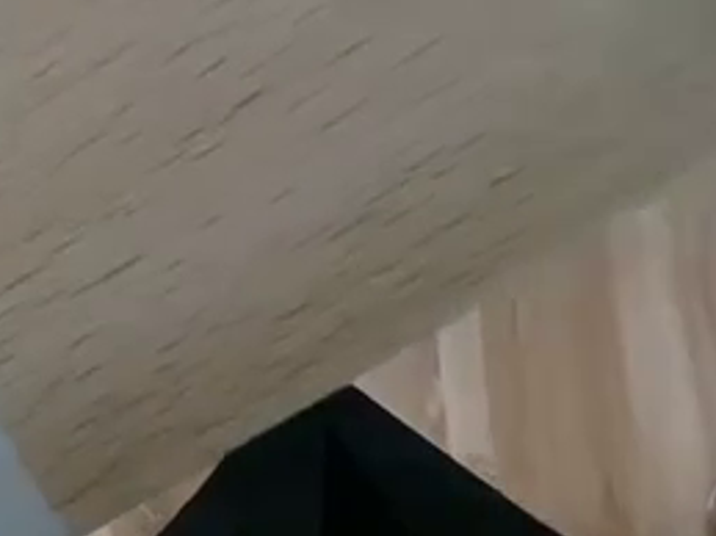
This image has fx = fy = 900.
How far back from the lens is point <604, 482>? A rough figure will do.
Roughly 0.23 m.

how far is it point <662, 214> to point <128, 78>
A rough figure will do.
Roughly 0.17 m.

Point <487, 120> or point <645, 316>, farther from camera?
Point <645, 316>.

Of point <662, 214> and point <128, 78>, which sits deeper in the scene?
Point <662, 214>.

